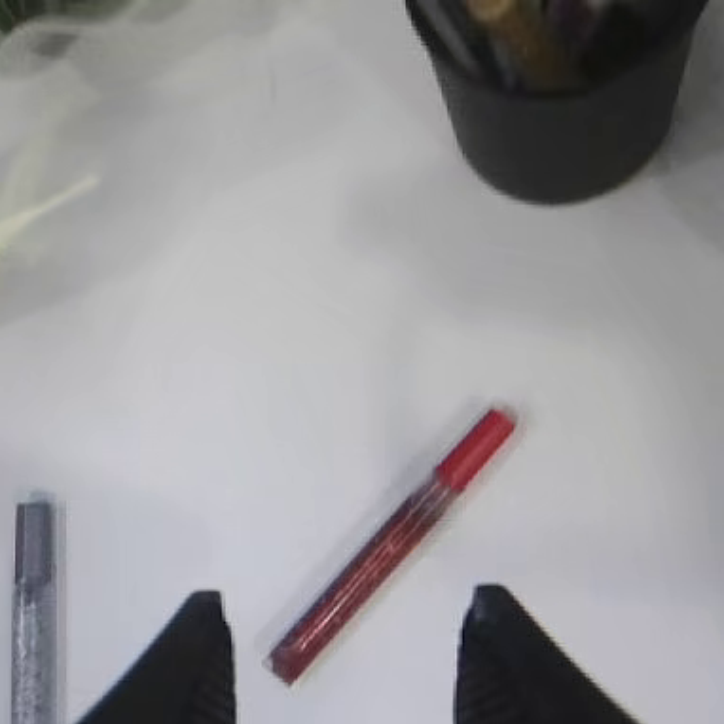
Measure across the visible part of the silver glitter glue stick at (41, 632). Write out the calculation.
Real span ≈ 1.9 cm
Edges: (12, 632), (63, 632)
Span in pixels = 63 - 12 = 51 px
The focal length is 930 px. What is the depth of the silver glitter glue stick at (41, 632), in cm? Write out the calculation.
Distance = focal length * real span / span in pixels = 930 * 1.9 / 51 = 34.6 cm
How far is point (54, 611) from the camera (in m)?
0.375
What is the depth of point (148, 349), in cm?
37.6
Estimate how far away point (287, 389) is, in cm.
36.0
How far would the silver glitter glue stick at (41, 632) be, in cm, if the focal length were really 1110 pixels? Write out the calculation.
Distance = focal length * real span / span in pixels = 1110 * 1.9 / 51 = 41.4 cm
